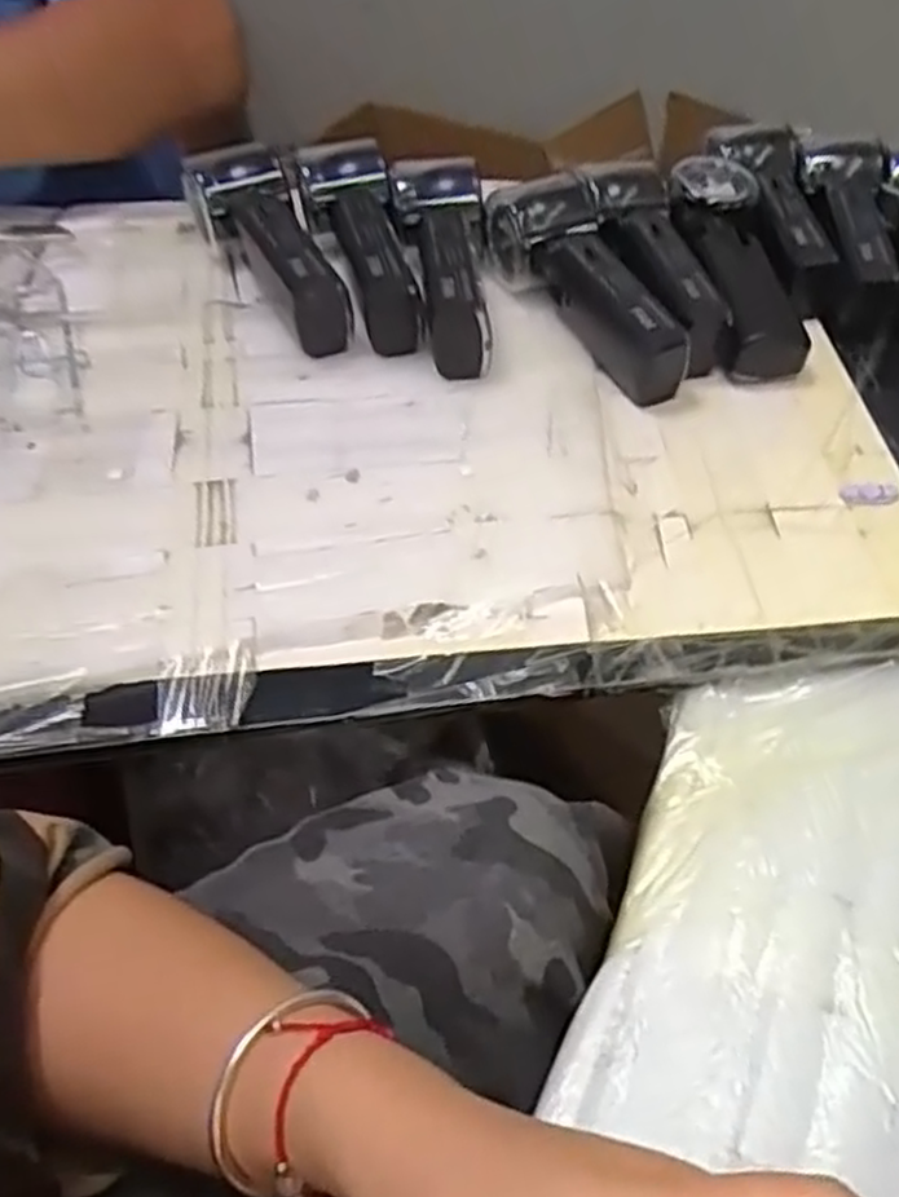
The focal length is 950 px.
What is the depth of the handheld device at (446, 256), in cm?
54.2
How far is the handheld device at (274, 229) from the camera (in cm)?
54.2
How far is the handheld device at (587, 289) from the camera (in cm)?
53.9
